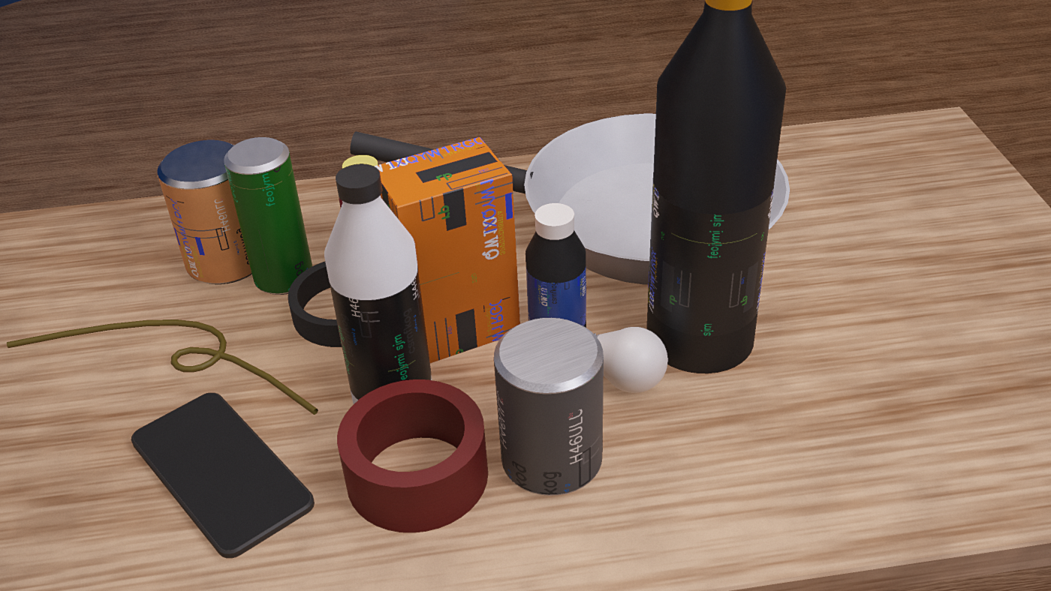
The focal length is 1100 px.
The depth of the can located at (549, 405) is 72.3 cm.
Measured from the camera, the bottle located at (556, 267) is 84.9 cm away.
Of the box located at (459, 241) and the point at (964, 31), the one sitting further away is the point at (964, 31).
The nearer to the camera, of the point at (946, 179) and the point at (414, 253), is the point at (414, 253).
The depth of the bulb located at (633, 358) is 82.9 cm.
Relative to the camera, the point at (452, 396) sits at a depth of 79.9 cm.
